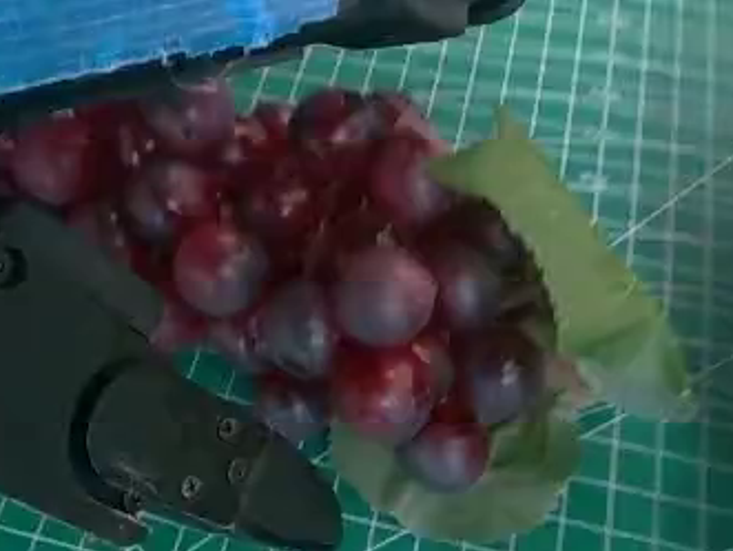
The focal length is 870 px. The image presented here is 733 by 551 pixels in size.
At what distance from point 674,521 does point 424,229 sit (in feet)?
0.282

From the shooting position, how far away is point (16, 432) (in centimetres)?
8.4

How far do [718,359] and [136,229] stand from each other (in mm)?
137

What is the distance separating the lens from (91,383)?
9.0 centimetres

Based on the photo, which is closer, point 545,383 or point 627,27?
point 545,383

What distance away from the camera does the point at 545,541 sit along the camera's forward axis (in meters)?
0.184

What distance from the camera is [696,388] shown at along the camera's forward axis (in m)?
0.203

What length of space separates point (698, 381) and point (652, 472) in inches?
1.02

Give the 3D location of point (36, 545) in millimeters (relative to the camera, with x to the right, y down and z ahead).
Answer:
(-67, 54, 178)

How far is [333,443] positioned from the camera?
186mm

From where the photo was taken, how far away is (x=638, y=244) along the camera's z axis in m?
0.223

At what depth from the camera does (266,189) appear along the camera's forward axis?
0.160m

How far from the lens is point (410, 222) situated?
6.20 inches

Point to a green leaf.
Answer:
(594, 308)

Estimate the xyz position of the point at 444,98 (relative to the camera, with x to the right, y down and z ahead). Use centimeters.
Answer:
(2.2, -5.1, 24.5)

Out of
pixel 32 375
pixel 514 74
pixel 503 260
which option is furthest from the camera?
pixel 514 74

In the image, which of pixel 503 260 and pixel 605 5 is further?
pixel 605 5

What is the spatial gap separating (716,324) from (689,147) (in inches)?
2.18
